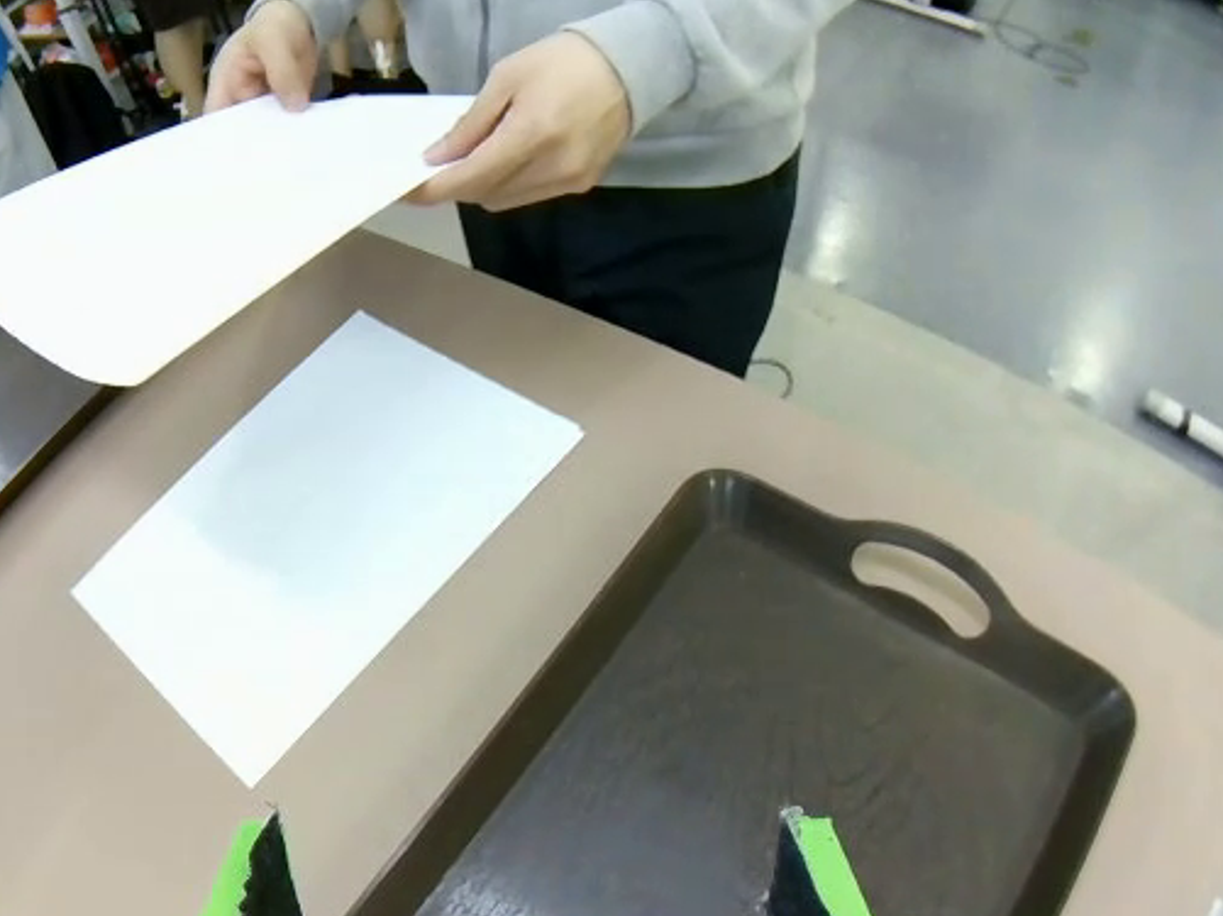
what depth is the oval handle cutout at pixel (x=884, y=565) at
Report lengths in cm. 46.4 centimetres.
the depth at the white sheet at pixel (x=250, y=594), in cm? 53.0 centimetres.
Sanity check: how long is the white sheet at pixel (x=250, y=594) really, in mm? 293 millimetres.
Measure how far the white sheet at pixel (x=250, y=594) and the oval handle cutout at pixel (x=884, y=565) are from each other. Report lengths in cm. 37.8 centimetres.
